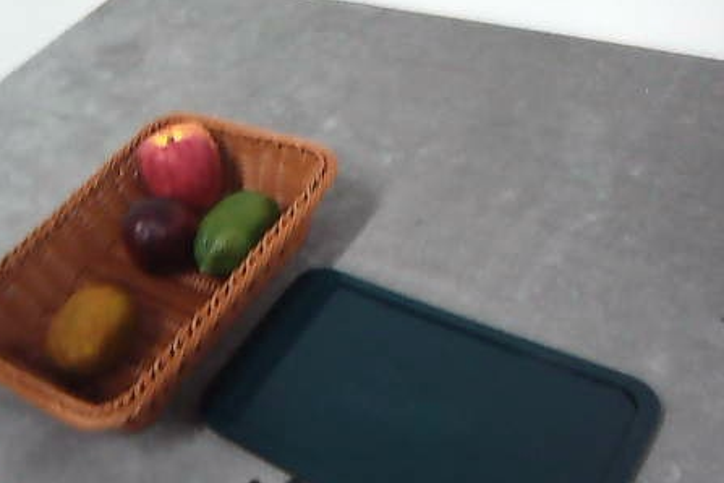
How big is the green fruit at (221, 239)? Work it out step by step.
True size: about 7.2 cm
Endpoints: (199, 267), (259, 195)
Apparent size = sqrt((259 - 199)^2 + (267 - 195)^2) = 94 px
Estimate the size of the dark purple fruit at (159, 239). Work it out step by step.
True size: about 5.6 cm
Endpoints: (159, 198), (159, 271)
Apparent size = 271 - 198 = 73 px
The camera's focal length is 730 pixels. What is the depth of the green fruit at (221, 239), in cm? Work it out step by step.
Depth = focal length * true size / apparent size = 730 * 7.2 / 94 = 55.9 cm
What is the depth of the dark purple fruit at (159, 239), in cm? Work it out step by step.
Depth = focal length * true size / apparent size = 730 * 5.6 / 73 = 56.0 cm
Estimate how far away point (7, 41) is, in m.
1.331
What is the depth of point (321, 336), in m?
0.533
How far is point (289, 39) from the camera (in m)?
0.808
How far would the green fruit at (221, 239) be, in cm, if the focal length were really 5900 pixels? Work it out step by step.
Depth = focal length * true size / apparent size = 5900 * 7.2 / 94 = 451.9 cm
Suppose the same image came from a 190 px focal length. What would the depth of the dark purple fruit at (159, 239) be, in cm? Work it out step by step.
Depth = focal length * true size / apparent size = 190 * 5.6 / 73 = 14.6 cm
